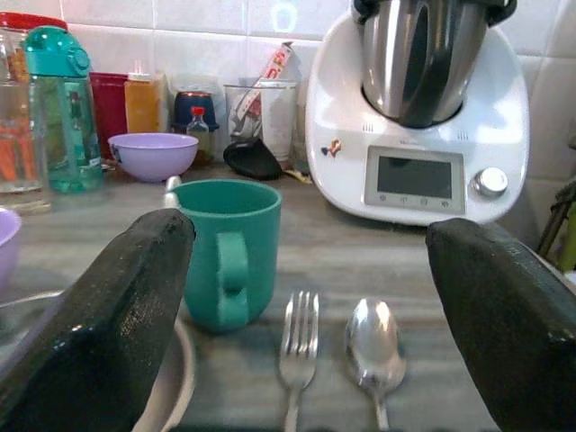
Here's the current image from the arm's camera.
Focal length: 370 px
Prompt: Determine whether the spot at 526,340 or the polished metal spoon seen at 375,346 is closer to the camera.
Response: spot at 526,340

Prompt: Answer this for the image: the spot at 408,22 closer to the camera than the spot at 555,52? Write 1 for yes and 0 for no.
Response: 1

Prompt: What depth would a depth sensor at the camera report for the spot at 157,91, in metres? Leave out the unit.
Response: 0.650

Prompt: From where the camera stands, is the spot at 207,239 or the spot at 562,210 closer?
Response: spot at 207,239

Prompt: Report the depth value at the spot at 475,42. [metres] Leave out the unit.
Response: 0.453

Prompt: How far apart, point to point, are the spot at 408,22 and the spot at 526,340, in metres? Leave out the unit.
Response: 0.480

